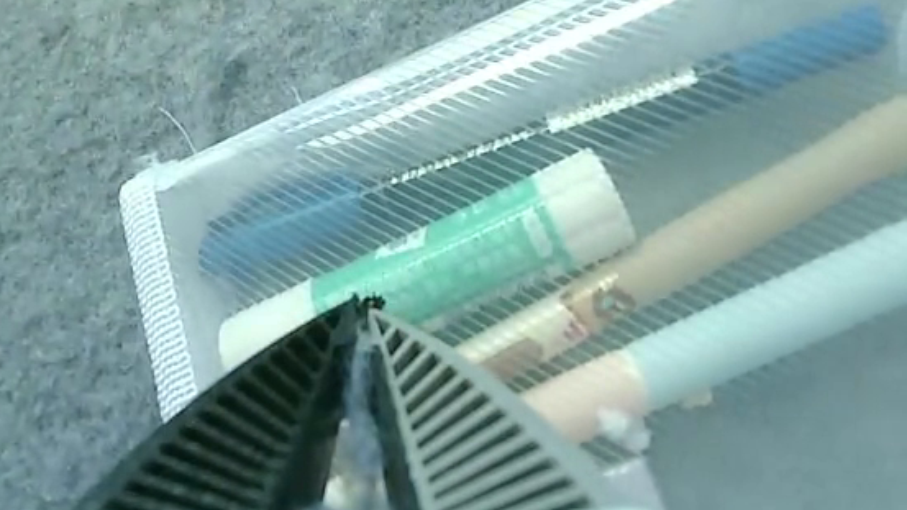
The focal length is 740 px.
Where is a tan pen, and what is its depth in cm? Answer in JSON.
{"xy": [865, 150], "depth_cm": 13.0}
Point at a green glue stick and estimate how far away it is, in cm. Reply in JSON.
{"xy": [558, 222], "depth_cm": 13.6}
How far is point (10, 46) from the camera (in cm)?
21.9
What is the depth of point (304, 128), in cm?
16.0
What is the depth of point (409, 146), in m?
0.15
